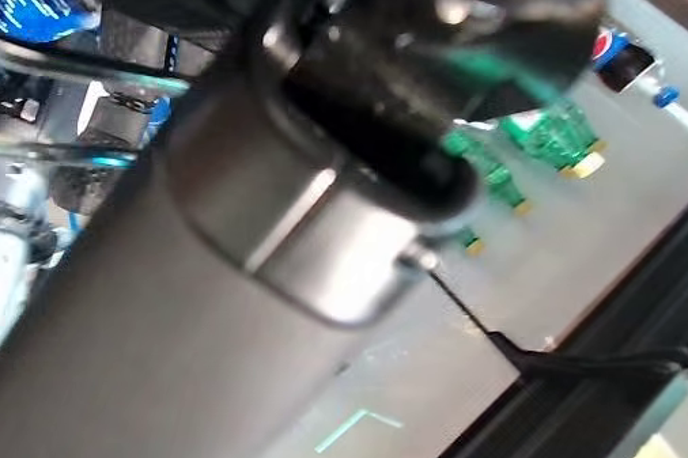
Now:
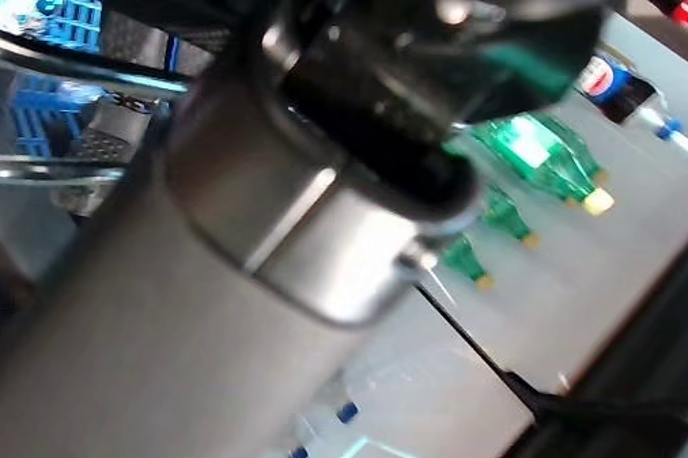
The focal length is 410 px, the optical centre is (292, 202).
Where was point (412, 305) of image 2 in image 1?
hidden
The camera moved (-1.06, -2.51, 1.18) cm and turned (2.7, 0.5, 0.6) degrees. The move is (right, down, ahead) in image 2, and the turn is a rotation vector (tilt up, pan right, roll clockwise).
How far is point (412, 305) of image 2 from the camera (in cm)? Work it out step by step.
In image 1: hidden, so can't triangulate
Depth ~ 68.1 cm
